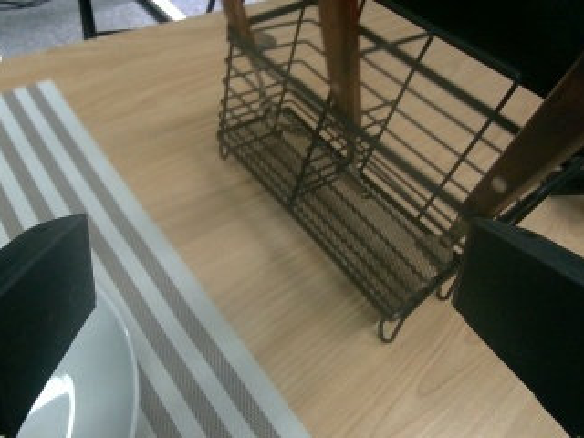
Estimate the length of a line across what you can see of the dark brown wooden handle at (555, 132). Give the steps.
True size ≈ 1.6 cm
Edge pixels: (533, 114), (575, 150)
Size in the image = √((575 - 533)² + (150 - 114)²) = 55 px
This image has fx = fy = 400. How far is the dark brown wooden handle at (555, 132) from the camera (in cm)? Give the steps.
Distance from the camera = focal length × true size / size in the image = 400 × 1.6 / 55 = 11.6 cm
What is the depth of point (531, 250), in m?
0.072
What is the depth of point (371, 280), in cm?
29.2
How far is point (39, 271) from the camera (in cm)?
7.1
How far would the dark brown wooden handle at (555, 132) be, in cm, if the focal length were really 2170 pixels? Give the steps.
Distance from the camera = focal length × true size / size in the image = 2170 × 1.6 / 55 = 63.1 cm
